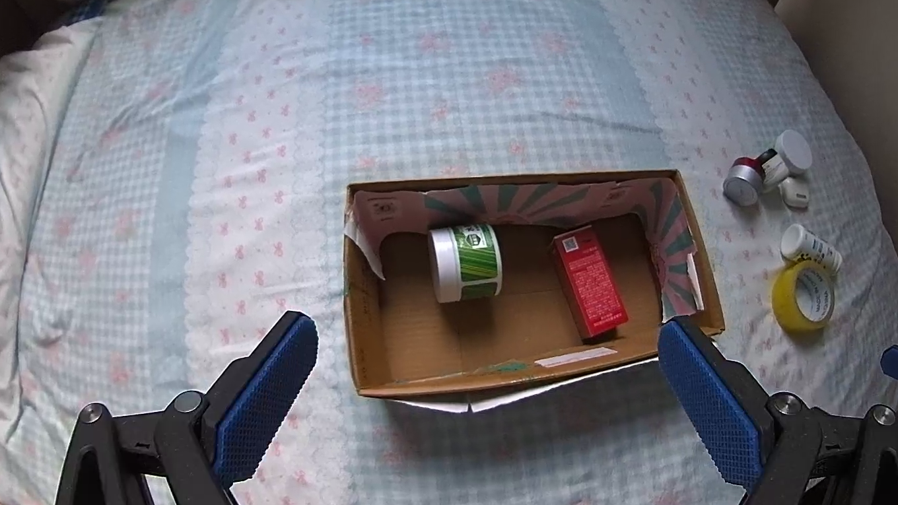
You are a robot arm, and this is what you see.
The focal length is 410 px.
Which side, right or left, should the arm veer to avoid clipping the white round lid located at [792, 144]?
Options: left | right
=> left
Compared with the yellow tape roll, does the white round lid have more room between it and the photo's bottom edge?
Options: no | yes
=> yes
